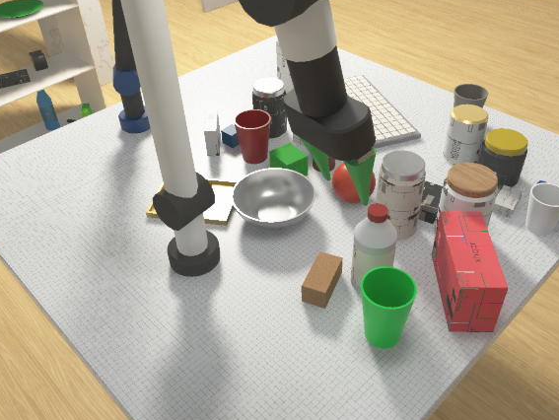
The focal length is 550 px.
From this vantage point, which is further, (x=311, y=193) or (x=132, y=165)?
(x=132, y=165)

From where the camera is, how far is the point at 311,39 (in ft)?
1.542

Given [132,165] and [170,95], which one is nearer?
[170,95]

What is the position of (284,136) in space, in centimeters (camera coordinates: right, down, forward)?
(1.2, -16.8, 126.1)

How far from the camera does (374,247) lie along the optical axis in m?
0.832

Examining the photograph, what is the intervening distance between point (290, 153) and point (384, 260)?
363mm

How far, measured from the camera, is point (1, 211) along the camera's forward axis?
1097 mm

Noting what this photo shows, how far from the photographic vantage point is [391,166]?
3.007 ft

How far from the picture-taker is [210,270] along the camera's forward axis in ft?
3.125

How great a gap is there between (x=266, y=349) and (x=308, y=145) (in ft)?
1.193

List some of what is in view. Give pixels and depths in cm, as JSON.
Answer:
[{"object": "jar", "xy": [504, 155], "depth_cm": 104.0}, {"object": "box", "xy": [467, 272], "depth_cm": 79.9}, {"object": "bowl", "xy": [273, 197], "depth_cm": 109.1}]

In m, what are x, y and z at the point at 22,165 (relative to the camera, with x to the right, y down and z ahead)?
(-0.559, -0.098, 1.212)

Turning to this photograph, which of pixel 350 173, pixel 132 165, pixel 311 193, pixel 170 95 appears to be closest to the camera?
pixel 350 173

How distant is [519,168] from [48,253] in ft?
2.926

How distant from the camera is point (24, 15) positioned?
2060mm

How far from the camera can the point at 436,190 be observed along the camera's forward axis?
1.056 metres

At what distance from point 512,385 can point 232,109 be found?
102.3cm

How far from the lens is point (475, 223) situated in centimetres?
87.5
